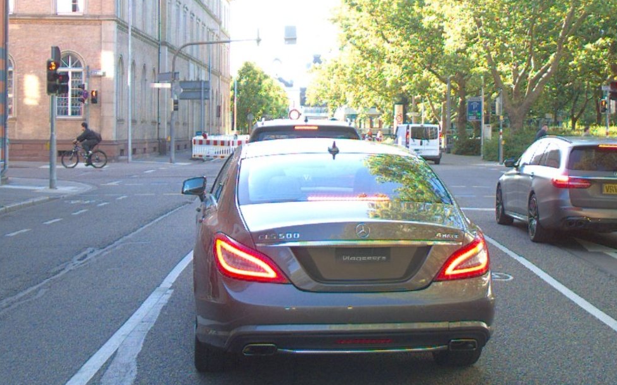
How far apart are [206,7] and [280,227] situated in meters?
70.7

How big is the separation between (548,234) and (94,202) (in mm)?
11014

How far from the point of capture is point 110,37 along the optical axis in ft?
145

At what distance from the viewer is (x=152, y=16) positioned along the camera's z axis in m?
53.9

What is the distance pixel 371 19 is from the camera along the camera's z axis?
7050cm

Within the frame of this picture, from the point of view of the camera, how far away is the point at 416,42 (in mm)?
65808

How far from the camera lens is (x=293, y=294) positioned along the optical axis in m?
5.62

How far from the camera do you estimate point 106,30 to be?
4406 centimetres

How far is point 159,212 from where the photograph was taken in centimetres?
1957

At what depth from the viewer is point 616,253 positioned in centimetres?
1327

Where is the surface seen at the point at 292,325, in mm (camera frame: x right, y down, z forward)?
(-84, 682, 5581)

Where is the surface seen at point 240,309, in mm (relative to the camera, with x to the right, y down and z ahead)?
(-366, 601, 5589)

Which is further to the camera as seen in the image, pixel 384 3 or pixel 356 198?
pixel 384 3

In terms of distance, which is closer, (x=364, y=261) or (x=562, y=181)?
(x=364, y=261)

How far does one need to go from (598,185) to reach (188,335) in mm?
7570

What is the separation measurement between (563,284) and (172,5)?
51105 millimetres

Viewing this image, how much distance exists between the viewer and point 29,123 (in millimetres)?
44391

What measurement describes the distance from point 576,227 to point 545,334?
657cm

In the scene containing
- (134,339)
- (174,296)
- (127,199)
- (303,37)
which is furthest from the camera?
(303,37)

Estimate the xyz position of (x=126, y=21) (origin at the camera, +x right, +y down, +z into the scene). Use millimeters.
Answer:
(-8319, -7436, 46694)

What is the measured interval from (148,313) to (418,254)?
373 cm

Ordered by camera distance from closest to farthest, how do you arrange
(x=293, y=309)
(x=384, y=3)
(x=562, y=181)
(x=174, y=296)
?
(x=293, y=309), (x=174, y=296), (x=562, y=181), (x=384, y=3)

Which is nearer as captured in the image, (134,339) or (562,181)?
(134,339)
